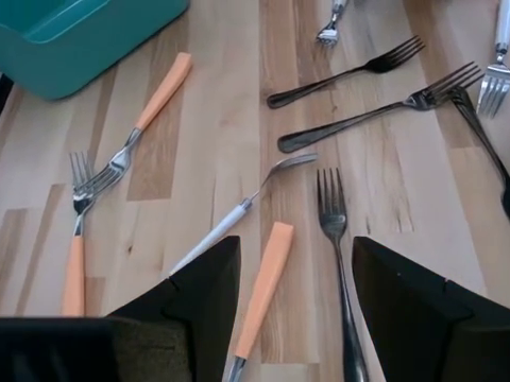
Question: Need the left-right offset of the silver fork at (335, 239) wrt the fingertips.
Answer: 4.8 centimetres to the right

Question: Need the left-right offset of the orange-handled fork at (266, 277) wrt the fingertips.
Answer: 1.1 centimetres to the left

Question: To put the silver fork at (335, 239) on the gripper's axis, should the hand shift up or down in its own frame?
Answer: down

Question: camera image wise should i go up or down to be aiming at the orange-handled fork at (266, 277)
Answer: down

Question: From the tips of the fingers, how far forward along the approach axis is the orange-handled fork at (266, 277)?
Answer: 14.2 centimetres

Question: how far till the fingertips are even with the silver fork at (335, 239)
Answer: 16.6 centimetres

